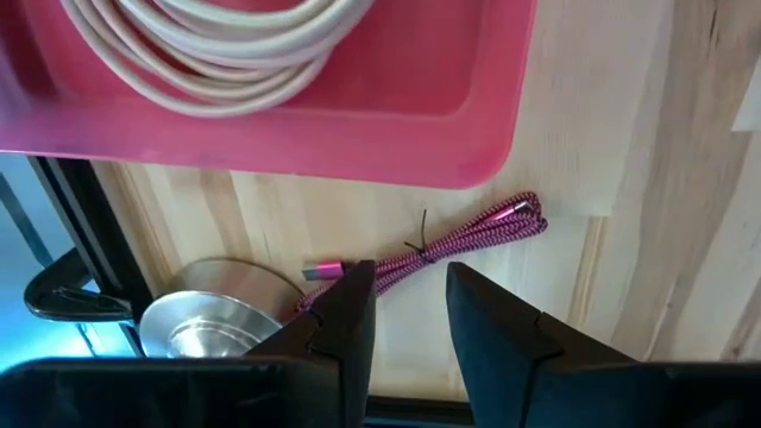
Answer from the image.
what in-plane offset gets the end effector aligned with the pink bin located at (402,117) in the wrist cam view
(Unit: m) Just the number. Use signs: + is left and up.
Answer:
(0.000, 0.035)
